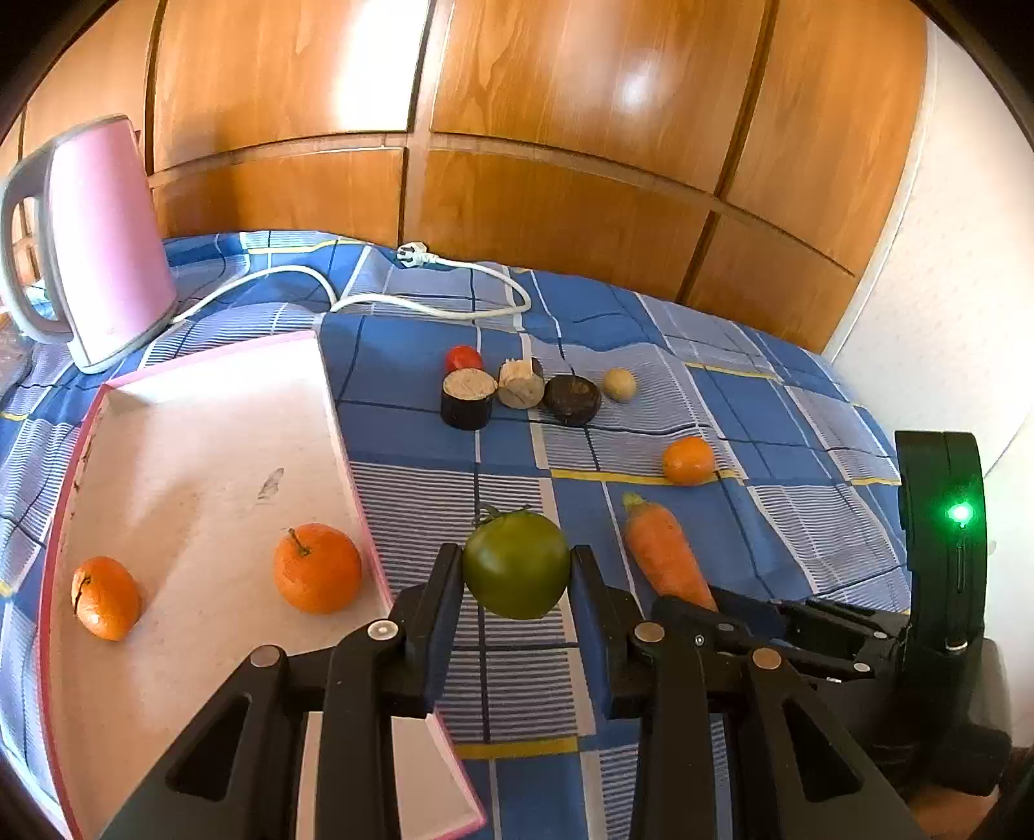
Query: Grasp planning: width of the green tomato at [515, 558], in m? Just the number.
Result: 0.031
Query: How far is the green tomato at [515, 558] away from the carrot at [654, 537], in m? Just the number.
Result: 0.114
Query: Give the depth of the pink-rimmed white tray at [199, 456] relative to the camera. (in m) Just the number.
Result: 0.186
